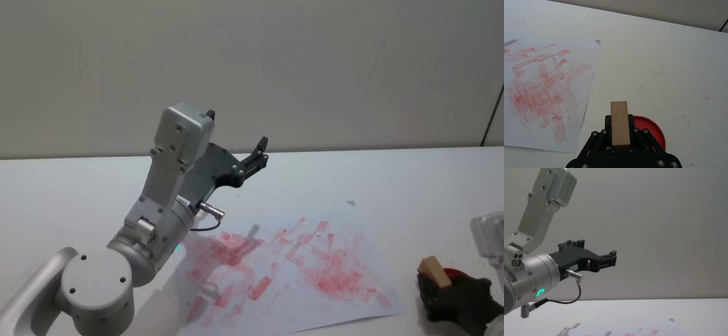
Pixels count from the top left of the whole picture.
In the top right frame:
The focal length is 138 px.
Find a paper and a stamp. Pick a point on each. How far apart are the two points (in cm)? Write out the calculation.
Paper: at (543, 77), depth ≈ 21.5 cm
Stamp: at (619, 122), depth ≈ 14.2 cm
Difference in the image plane ≈ 12.9 cm
Depth difference = 21.5 − 14.2 = 7.3 cm
Total distance = √(difference in the image plane² + depth difference²) = √(12.9² + 7.3²) = 14.8 cm
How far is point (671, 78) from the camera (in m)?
0.24
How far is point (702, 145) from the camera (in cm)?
18.0
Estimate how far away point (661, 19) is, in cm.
35.9
